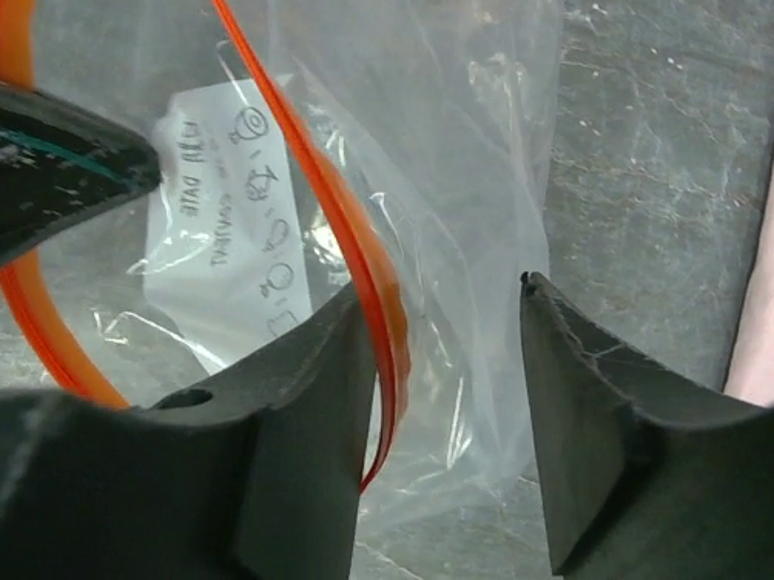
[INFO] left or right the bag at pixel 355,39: left
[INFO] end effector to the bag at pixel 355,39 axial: 0.20 m
